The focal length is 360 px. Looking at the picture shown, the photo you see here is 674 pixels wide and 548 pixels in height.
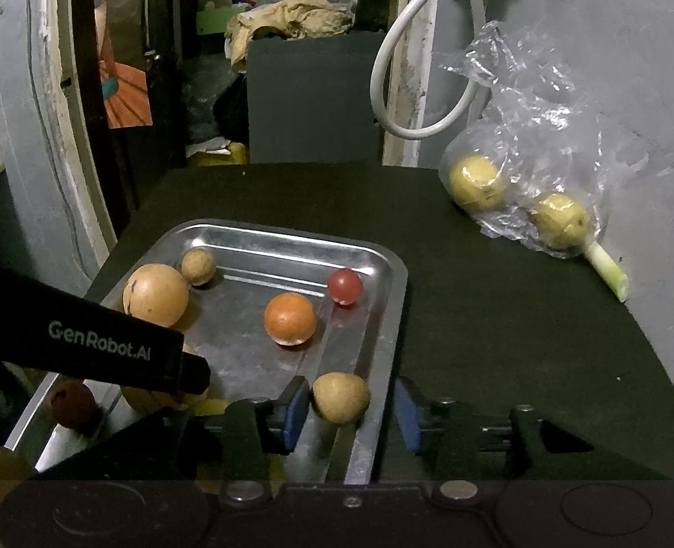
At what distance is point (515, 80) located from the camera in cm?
30.3

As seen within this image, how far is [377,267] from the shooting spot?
27.2 cm

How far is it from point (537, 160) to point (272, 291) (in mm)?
262

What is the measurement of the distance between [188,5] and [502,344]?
184.6 cm

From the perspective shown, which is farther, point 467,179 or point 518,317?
point 467,179

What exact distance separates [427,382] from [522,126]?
245mm

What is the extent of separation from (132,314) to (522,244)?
33.7 cm

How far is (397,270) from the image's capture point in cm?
25.9

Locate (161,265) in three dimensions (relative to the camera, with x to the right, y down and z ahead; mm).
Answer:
(-118, -7, 226)

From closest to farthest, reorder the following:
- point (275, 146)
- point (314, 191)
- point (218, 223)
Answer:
point (218, 223) < point (314, 191) < point (275, 146)

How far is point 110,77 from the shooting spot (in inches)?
47.28

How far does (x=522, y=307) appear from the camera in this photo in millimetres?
257

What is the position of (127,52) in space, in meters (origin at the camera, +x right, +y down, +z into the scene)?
(-0.876, -0.930, 1.117)

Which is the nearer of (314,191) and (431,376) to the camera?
(431,376)

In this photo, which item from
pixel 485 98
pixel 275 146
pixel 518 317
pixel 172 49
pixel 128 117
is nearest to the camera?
pixel 518 317

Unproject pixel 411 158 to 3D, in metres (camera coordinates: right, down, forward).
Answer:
(0.149, -0.236, 0.701)

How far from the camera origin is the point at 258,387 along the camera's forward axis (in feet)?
0.662

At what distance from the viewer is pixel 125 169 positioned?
146.3cm

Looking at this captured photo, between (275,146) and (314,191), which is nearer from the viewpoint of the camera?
(314,191)

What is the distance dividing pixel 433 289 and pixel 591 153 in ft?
0.684

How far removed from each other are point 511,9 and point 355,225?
0.455 metres

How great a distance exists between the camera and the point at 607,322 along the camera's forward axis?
0.245 m

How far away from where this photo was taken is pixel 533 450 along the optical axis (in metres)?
0.063
